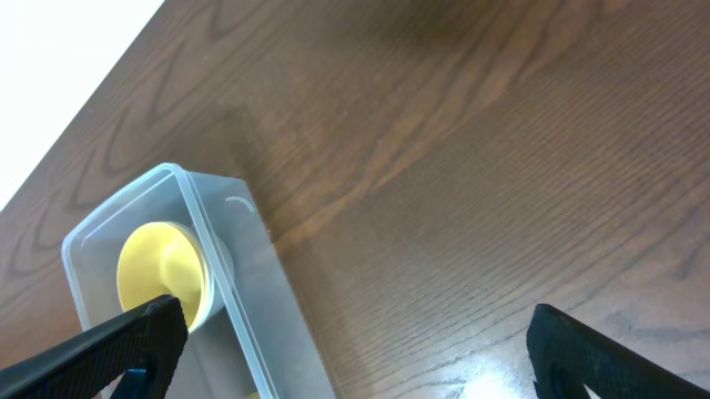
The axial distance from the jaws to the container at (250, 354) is 12.7 centimetres.
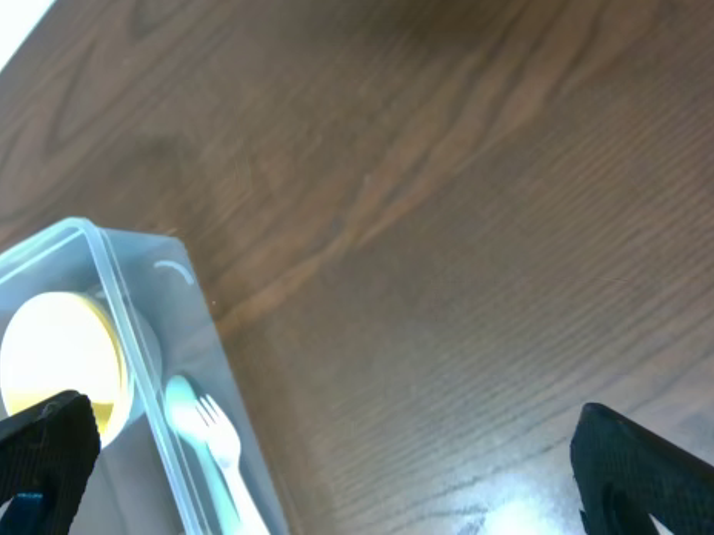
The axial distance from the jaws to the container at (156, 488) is 21.7 centimetres.
